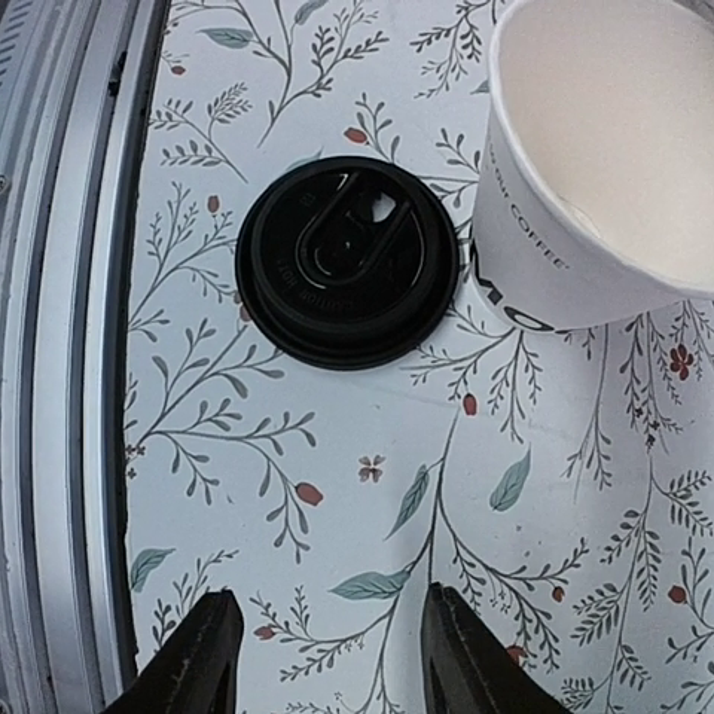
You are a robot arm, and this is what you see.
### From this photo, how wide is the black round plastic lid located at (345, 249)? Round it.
9 cm

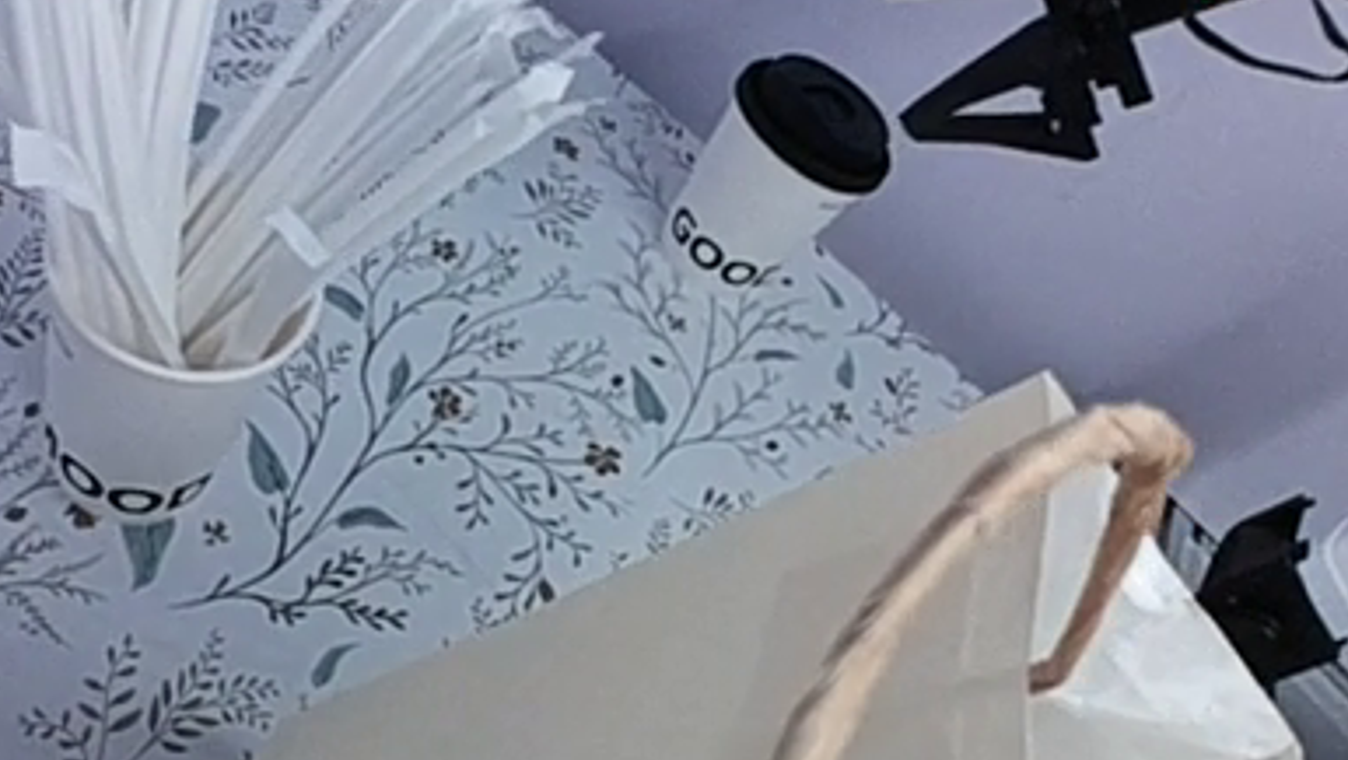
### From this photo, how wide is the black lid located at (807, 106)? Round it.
9 cm

